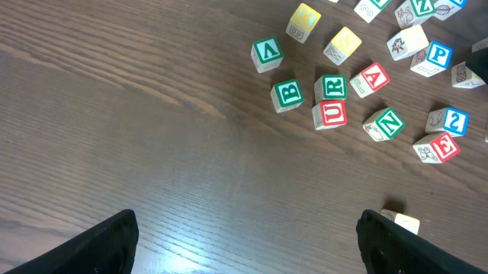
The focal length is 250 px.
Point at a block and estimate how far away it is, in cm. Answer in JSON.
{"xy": [409, 41], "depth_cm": 31.4}
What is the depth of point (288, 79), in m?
0.330
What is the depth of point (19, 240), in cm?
28.6
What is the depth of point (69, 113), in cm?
30.6
